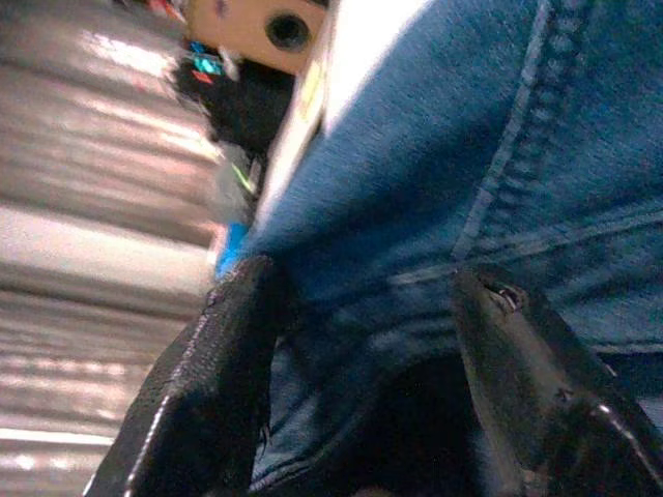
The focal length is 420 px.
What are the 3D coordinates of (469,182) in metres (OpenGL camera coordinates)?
(0.033, 0.015, -0.099)

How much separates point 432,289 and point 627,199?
4.8 cm

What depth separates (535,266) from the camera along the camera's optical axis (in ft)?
0.327

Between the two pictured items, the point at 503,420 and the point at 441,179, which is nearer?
the point at 503,420

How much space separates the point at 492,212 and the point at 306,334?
5.7cm

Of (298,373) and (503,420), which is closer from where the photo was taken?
(503,420)

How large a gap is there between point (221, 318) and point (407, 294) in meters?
0.058

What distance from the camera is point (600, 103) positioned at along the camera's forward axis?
8.4cm

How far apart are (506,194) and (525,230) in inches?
0.40

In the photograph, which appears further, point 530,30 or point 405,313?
point 405,313

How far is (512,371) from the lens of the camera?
0.069m

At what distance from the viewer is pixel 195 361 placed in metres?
0.063

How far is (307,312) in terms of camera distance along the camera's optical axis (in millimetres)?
112

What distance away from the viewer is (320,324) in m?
0.114

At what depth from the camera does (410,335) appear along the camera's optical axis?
0.388 ft

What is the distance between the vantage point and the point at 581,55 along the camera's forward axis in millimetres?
80

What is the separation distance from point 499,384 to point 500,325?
10mm

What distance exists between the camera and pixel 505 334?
7.2 cm

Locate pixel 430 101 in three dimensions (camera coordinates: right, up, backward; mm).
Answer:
(22, 32, -91)

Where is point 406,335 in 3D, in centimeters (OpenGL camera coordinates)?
(2.2, -2.5, -11.9)
